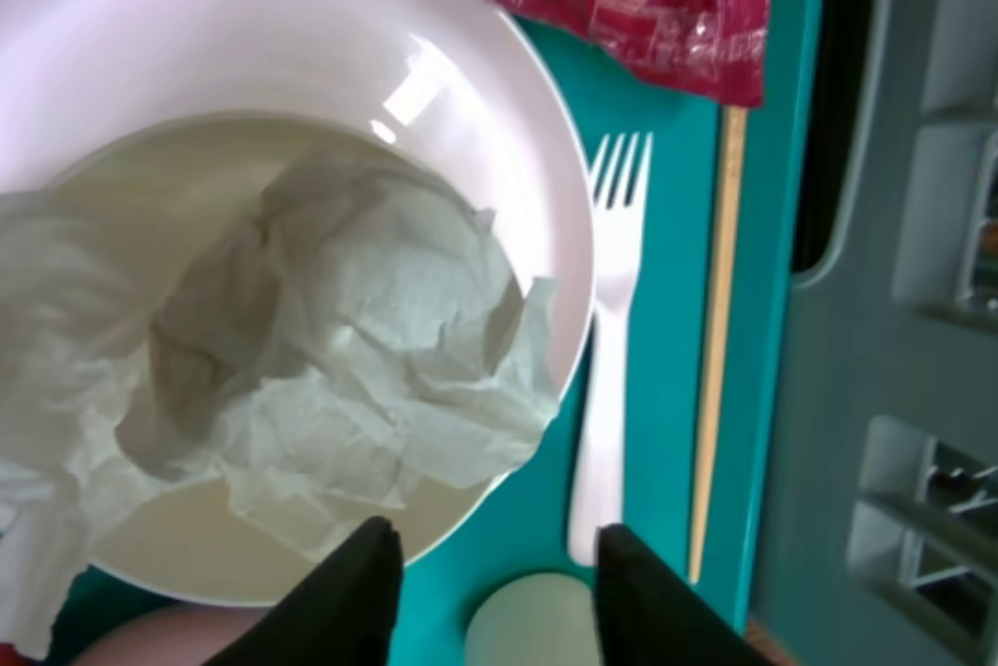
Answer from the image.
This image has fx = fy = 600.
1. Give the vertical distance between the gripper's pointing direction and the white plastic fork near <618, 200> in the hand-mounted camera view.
Up 27 millimeters
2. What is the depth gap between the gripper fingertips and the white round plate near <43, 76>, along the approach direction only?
82 millimeters
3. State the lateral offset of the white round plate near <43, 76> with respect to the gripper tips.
Left 107 millimeters
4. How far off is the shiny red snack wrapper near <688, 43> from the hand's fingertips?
141 millimeters
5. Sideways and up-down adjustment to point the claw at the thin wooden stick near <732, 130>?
Right 76 millimeters; up 47 millimeters
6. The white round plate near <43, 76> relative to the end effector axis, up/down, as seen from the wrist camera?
Up 65 millimeters
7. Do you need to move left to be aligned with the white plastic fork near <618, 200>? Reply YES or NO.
NO
